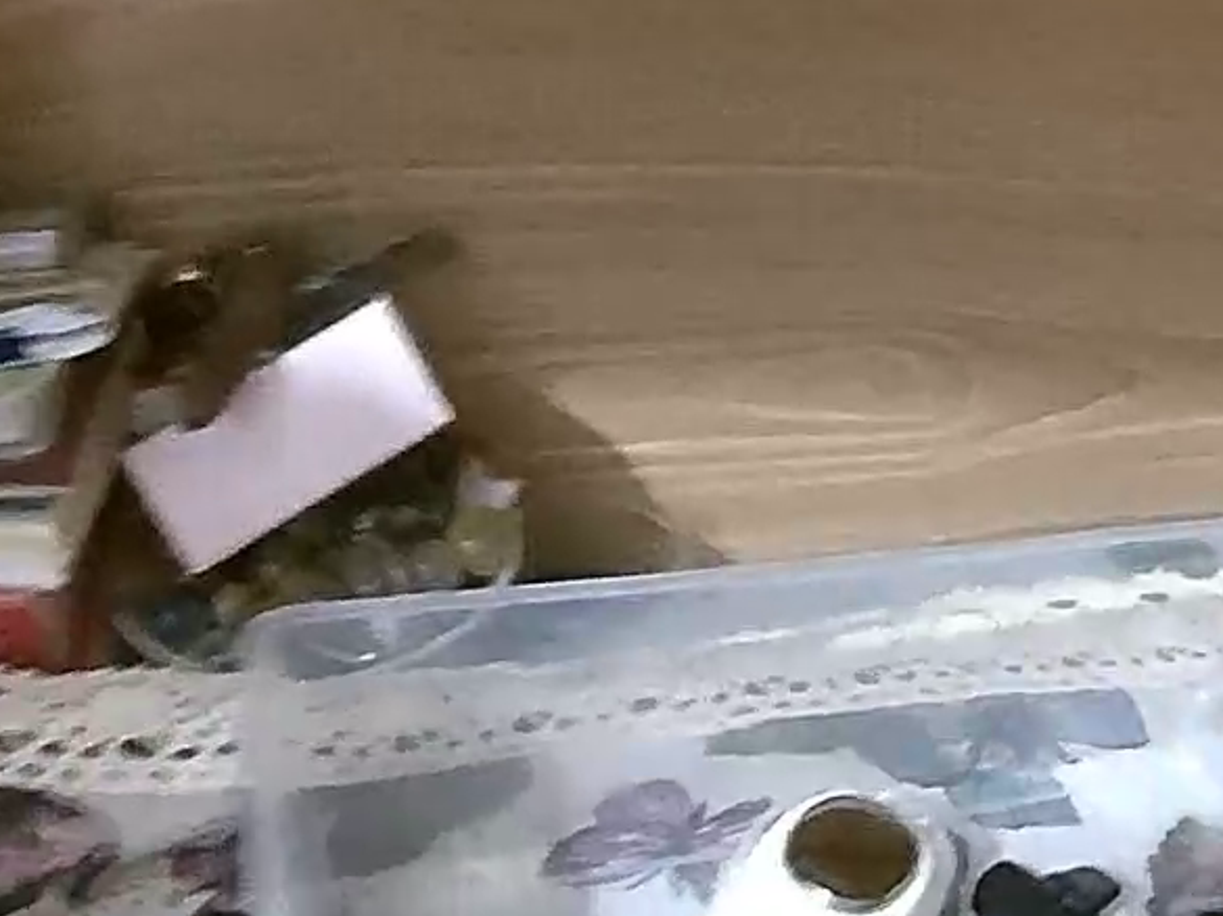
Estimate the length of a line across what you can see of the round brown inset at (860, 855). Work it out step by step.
Real span ≈ 2.6 cm
Endpoints: (798, 819), (908, 884)
Span in the image = √((908 − 798)² + (884 − 819)²) = 128 px
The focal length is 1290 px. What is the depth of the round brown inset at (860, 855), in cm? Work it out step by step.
Distance = focal length × real span ÷ span in the image = 1290 × 2.6 ÷ 128 = 26.2 cm
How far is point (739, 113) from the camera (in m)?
0.34
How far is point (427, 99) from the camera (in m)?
0.31
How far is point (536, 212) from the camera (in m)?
0.34
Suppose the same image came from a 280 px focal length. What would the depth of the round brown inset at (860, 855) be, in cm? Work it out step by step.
Distance = focal length × real span ÷ span in the image = 280 × 2.6 ÷ 128 = 5.7 cm
